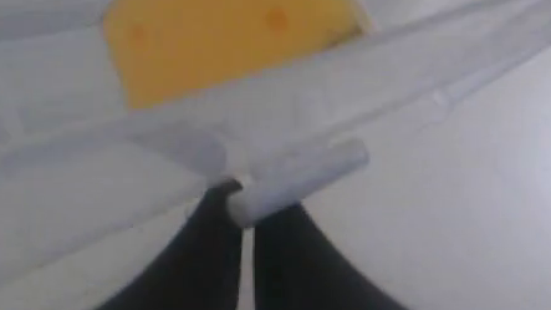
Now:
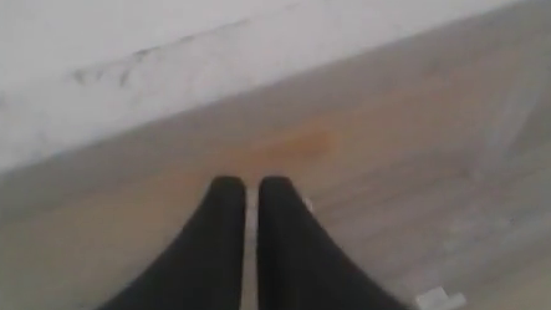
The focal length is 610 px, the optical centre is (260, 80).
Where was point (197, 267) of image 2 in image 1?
on the gripper
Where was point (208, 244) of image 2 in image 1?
on the gripper
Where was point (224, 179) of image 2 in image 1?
on the gripper
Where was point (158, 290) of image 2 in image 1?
on the gripper
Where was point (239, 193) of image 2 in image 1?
on the gripper
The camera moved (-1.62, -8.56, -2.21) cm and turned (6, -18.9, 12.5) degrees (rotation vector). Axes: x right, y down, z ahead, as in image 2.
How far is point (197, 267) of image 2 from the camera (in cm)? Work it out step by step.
In image 1: it moves with the camera, so can't triangulate
Depth by eye ≈ 8.1 cm
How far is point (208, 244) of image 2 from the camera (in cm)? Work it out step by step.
In image 1: it moves with the camera, so can't triangulate
Depth by eye ≈ 8.7 cm
